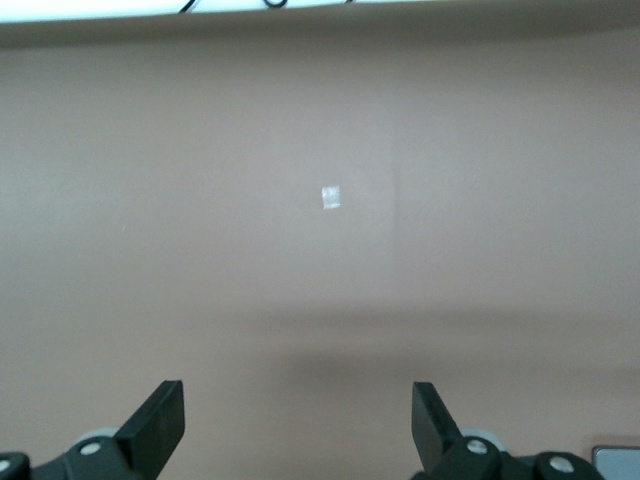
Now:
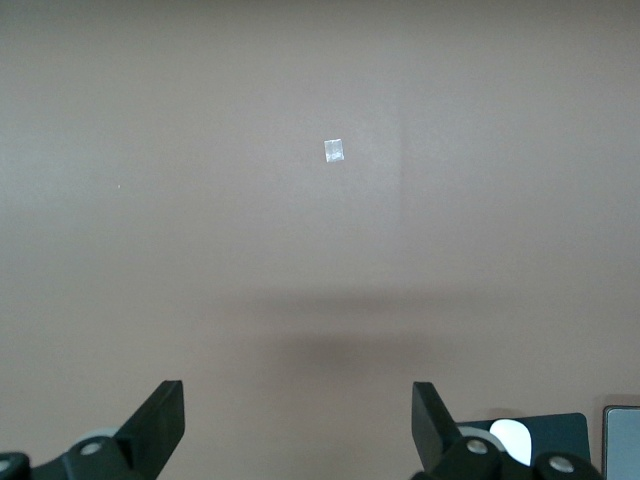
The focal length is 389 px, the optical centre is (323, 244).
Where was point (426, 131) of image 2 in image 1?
[418, 180]
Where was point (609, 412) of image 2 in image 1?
[598, 452]
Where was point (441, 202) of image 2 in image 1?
[433, 246]
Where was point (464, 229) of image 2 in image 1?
[455, 272]
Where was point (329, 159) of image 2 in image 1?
[326, 205]
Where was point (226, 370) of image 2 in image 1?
[224, 408]
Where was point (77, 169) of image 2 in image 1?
[84, 211]
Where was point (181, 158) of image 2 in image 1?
[185, 202]
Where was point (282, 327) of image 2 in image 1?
[280, 366]
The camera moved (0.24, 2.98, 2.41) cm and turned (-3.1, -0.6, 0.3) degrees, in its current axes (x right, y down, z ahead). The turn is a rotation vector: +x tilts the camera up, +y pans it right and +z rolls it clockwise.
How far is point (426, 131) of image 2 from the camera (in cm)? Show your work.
Same point in image 1: (418, 180)
Lens distortion: small
Corrected for the turn = (418, 180) rotated by (3.1, 0.6, -0.3) degrees = (423, 157)
Shift in y = 157 - 131 = 26 px
Pixels from centre = 157 - 244 = -87 px
Depth = (focal length * move down - pixels from centre * move ahead) / shift = (389 * 2.98 - (-87) * 2.41) / 26 = (1159.22 - (-209.67)) / 26 = 1368.89 / 26 = 52.6 cm
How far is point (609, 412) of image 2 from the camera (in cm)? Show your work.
Same point in image 1: (598, 452)
Lens distortion: small
Corrected for the turn = (598, 452) rotated by (3.1, 0.6, -0.3) degrees = (598, 426)
Shift in y = 426 - 412 = 14 px
Pixels from centre = 426 - 244 = 182 px
Depth = (focal length * move down - pixels from centre * move ahead) / shift = (389 * 2.98 - 182 * 2.41) / 14 = (1159.22 - 438.62) / 14 = 720.6 / 14 = 51.5 cm
